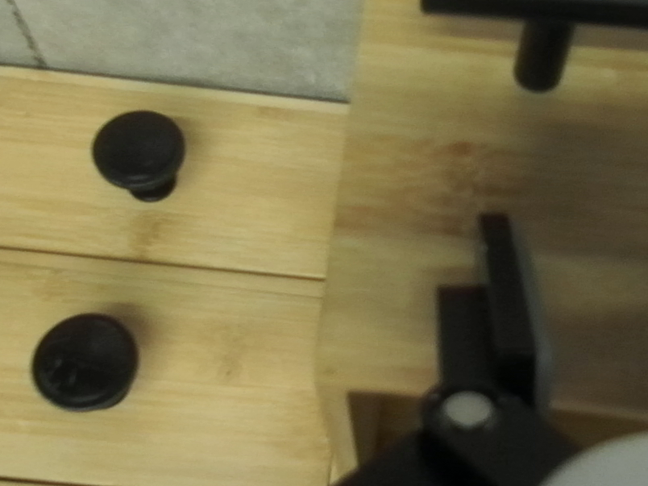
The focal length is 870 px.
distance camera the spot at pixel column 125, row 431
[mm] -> around 286 mm
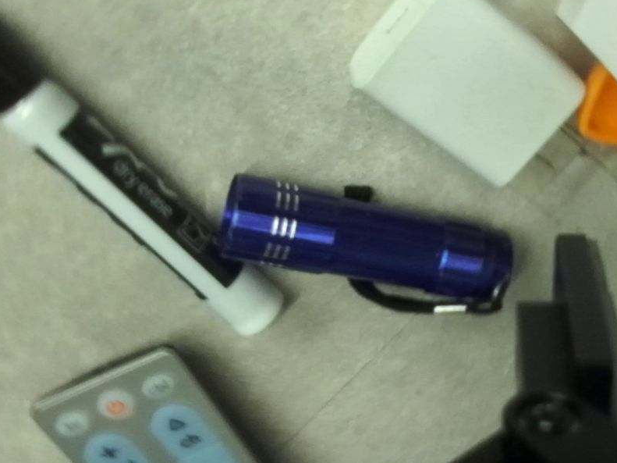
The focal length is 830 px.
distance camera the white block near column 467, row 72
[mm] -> around 217 mm
